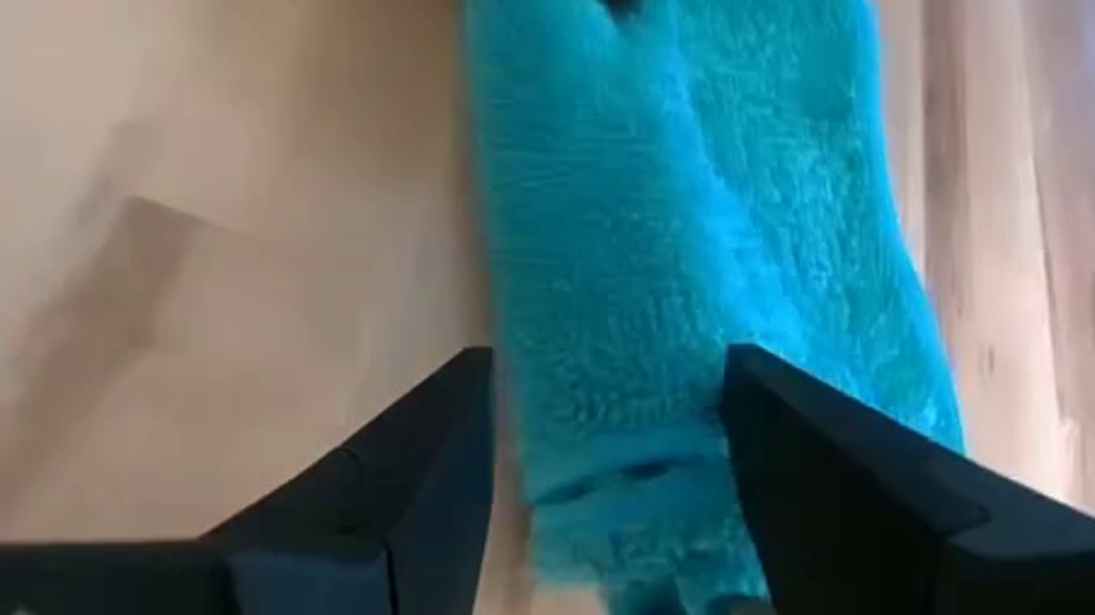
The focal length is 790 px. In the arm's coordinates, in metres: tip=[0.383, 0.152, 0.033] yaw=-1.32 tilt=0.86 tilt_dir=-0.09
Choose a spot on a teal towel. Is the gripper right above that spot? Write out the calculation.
Teal towel: pixel (698, 267)
Going straight down, the gripper lands at: (570, 401)
Error right in the picture ≈ 0.019 m
Error up in the picture ≈ 0.022 m
Picture right, in the arm's axes = (cos(yaw), sin(yaw)) = (cos(-1.32), sin(-1.32)) = (0.248, -0.969)
Picture up, in the arm's axes = (-sin(yaw), cos(yaw)) = (0.969, 0.248)
Move = error right × picture right + error up × picture up = 0.019 × (0.248, -0.969) + 0.022 × (0.969, 0.248) = (0.026, -0.013) m
Target = tip + move = (0.383, 0.152) + (0.026, -0.013) = (0.409, 0.139) m
Distance to move = √(0.026² + (-0.013)²) = 0.029 m
Lined up (within 0.02 m)? 0.029 ≥ 0.02, so no
